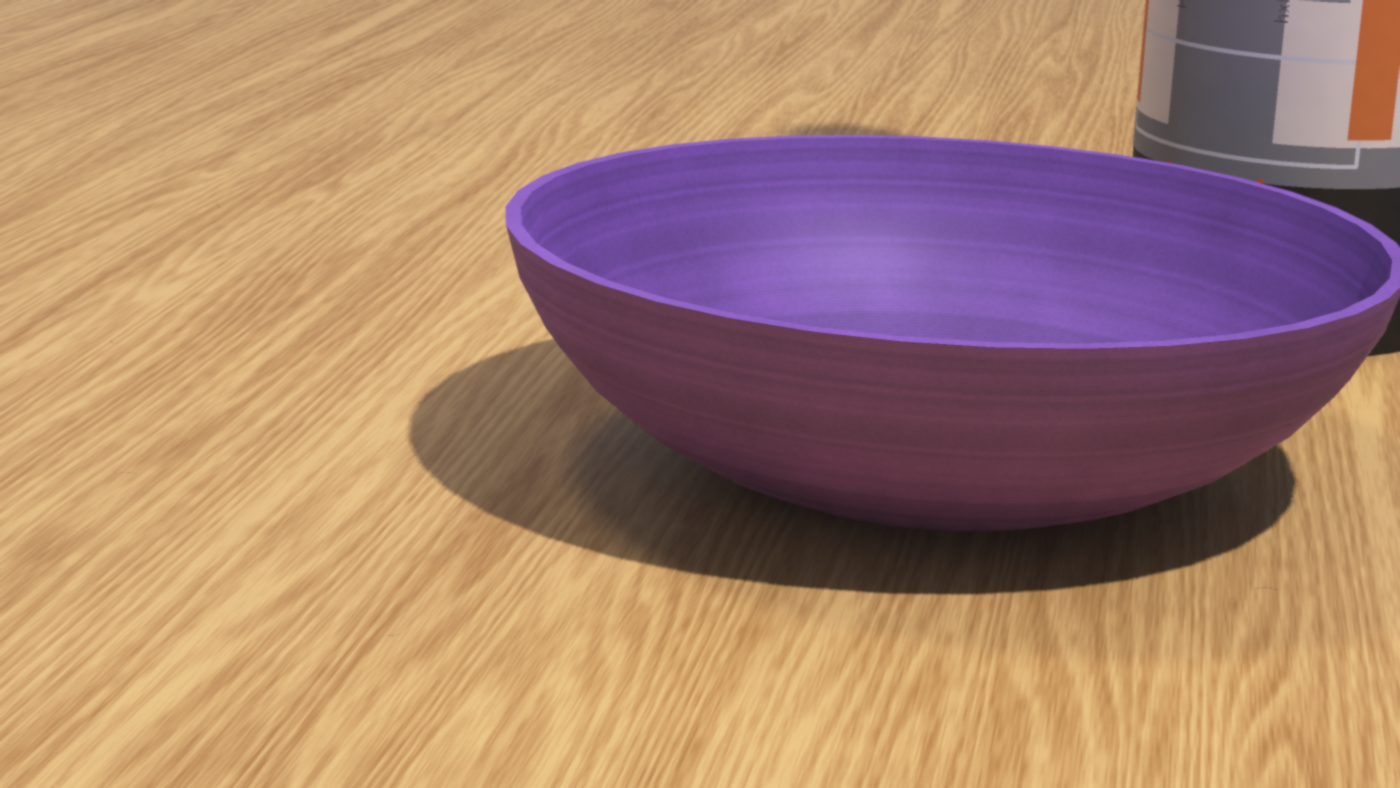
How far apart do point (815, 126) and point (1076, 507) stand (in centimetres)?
40.5

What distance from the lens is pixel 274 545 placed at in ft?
1.552

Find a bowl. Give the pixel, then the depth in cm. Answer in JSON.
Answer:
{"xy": [950, 278], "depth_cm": 58.9}

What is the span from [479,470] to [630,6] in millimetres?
594

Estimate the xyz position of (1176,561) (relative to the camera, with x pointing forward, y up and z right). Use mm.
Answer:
(483, -30, 86)

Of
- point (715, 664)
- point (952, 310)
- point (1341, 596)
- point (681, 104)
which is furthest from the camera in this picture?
point (681, 104)

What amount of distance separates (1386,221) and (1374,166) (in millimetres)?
14

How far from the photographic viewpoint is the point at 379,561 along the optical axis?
467mm

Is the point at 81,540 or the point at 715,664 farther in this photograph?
the point at 81,540

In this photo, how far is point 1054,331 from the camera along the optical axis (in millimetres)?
577

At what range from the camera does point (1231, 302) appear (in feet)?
1.829

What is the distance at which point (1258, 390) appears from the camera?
0.454 m

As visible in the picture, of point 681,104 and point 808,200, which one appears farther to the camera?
point 681,104

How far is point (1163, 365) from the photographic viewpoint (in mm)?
440

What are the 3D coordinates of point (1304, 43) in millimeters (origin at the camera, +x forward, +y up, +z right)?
(598, 79, 135)

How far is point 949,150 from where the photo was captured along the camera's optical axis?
0.595 metres

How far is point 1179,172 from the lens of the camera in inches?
22.66

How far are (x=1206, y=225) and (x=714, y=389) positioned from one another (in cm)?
16.0
